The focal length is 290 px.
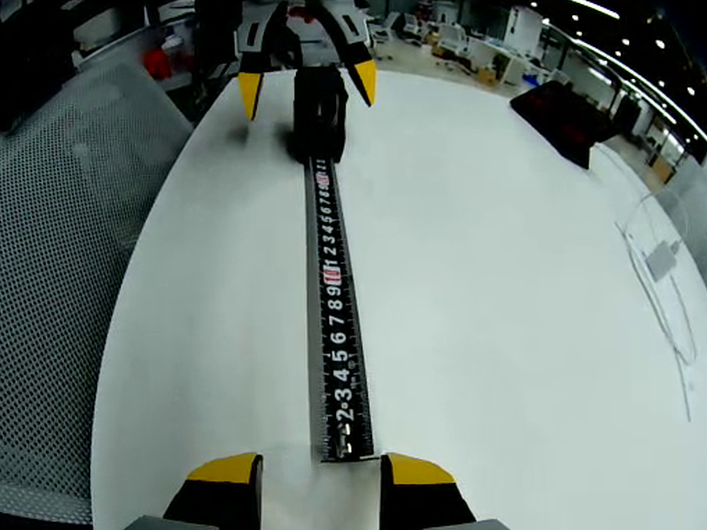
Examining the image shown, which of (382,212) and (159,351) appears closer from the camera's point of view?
(159,351)

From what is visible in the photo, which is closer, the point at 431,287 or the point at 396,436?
the point at 396,436

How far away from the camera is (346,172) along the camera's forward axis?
9.57 inches

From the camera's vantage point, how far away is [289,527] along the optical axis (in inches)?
3.68

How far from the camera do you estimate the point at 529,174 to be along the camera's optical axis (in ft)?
0.95

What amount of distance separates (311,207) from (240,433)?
0.15 metres

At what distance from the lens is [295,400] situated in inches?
5.23

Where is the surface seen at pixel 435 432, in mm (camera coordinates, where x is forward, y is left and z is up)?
(129, -44, -83)

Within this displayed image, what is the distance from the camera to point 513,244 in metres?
0.21

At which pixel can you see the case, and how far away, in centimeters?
[322,114], 24.0 centimeters

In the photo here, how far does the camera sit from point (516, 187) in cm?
26.4

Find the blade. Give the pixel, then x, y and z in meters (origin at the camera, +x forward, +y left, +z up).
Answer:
[334, 304], at (0.161, 0.011, -0.022)

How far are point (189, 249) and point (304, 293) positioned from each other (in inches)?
3.60

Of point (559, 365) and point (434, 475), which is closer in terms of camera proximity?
point (434, 475)

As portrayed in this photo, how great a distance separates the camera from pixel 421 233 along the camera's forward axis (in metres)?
0.21

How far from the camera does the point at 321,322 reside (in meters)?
0.15

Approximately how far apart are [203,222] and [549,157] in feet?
1.42

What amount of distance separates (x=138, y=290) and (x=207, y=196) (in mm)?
96

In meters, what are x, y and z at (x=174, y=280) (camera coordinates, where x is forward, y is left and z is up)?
(0.167, 0.116, -0.007)
